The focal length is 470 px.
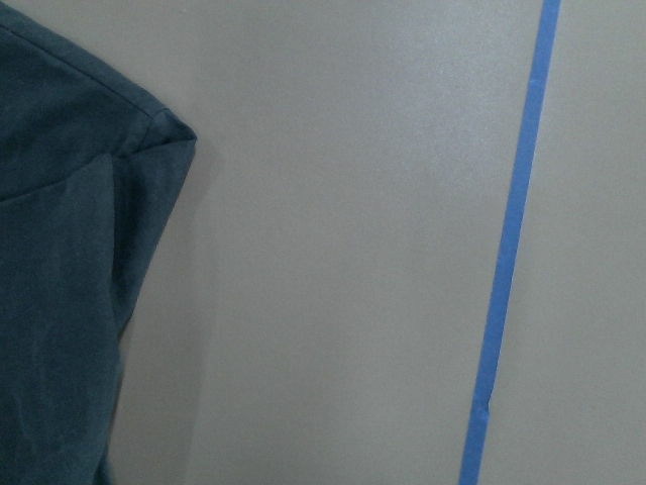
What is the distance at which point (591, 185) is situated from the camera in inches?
10.49

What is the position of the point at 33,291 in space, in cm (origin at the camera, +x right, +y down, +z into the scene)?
(-16.1, 2.8, 25.8)

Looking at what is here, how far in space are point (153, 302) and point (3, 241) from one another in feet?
0.306

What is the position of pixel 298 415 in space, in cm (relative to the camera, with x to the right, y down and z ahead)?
(-1.4, 9.6, 25.6)

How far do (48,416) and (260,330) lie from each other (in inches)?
4.68

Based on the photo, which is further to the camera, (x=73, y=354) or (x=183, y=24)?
(x=183, y=24)

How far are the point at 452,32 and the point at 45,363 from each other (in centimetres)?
29.7

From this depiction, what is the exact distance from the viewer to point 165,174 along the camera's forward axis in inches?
10.48

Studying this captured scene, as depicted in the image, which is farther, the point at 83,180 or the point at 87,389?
the point at 83,180

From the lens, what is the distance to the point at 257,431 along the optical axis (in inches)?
10.04

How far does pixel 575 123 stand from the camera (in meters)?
0.271

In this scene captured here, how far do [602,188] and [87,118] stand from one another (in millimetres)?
301

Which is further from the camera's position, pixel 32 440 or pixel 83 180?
pixel 83 180

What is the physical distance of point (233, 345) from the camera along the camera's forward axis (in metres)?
0.261

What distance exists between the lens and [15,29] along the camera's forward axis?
0.276m

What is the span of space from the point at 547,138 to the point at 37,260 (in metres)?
0.299

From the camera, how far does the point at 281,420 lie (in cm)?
25.5

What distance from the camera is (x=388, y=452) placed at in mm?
253

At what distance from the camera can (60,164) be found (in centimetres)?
27.3

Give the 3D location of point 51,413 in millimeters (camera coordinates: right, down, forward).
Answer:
(-144, 91, 246)

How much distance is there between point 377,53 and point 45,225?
0.217 meters
